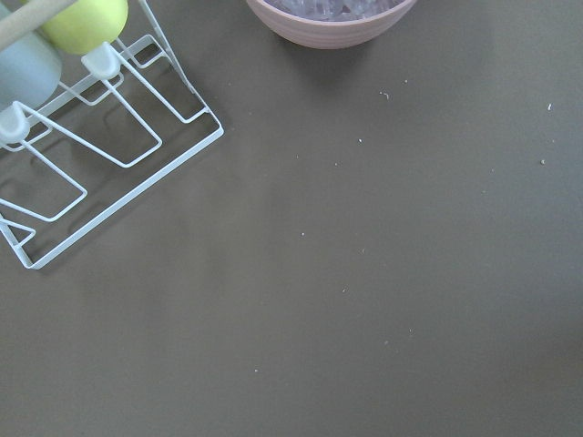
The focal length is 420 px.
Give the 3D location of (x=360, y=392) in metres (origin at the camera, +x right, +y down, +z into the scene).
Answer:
(0.062, 0.156, 0.385)

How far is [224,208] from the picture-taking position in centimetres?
41.7

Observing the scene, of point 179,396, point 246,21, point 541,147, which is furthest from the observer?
point 246,21

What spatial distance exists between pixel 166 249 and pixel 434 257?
25.8cm

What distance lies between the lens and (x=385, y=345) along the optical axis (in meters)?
0.392

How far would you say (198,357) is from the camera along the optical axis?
393 mm

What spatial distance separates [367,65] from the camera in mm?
439

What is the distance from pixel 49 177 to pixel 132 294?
0.485ft

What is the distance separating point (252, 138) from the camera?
0.428 metres

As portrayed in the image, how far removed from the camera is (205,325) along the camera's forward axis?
15.65 inches

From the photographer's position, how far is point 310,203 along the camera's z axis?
0.416 m

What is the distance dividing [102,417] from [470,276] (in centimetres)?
36.5

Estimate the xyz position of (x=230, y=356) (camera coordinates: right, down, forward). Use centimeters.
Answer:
(-5.7, 12.6, 39.3)

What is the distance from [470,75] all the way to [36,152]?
1.335 ft

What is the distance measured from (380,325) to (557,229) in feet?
0.641

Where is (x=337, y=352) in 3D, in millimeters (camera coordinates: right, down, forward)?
(42, 122, 391)

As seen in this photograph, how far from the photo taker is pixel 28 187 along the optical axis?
423 millimetres

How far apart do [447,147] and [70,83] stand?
0.393 metres

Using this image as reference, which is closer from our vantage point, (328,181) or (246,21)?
(328,181)

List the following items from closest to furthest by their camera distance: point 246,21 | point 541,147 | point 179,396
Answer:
point 179,396
point 541,147
point 246,21

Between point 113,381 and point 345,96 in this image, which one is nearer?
point 113,381

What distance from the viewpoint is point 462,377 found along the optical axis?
38.6 cm

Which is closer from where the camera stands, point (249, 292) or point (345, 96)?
point (249, 292)
